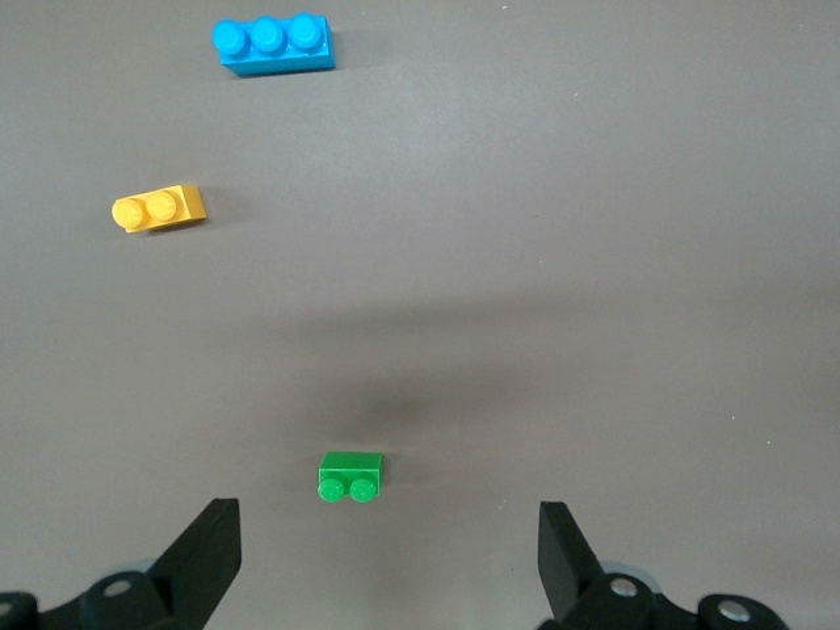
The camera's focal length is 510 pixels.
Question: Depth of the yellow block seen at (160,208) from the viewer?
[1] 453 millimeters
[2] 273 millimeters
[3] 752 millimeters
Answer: [1] 453 millimeters

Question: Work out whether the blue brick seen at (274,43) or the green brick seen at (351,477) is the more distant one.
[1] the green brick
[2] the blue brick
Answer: [1] the green brick

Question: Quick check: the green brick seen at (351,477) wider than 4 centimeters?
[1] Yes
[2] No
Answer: [1] Yes

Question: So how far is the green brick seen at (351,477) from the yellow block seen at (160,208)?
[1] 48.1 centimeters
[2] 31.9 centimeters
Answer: [2] 31.9 centimeters

